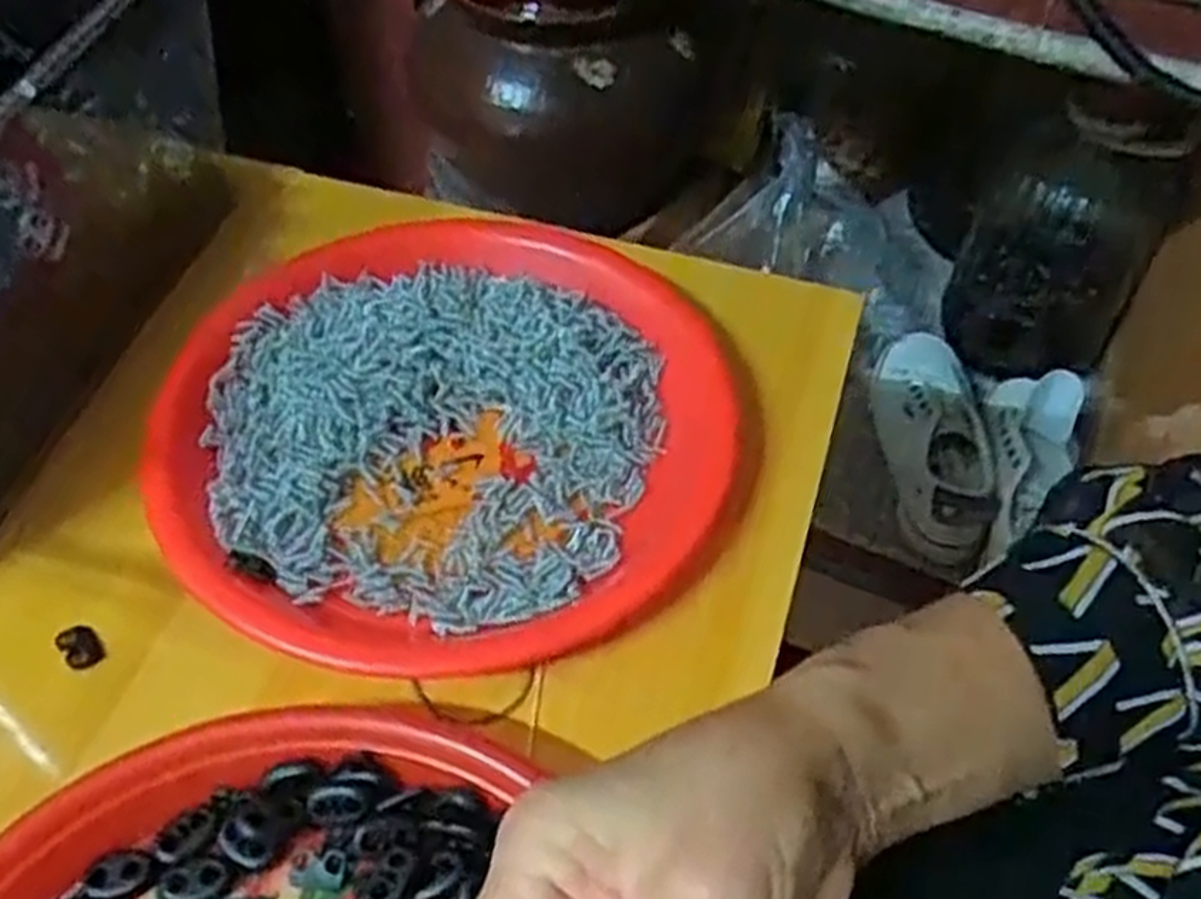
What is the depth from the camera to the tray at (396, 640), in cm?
44.1
